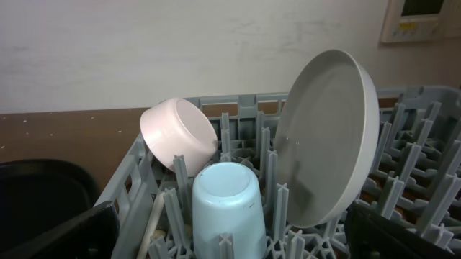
What is the fingertip distance to the light-blue cup? Around 96 mm to the light-blue cup.
In gripper-forward terms, how far away is the white bowl located at (178, 132) from the tips? Still 195 mm.
Is the white bowl located at (178, 132) on the gripper's line, within 30 mm? no
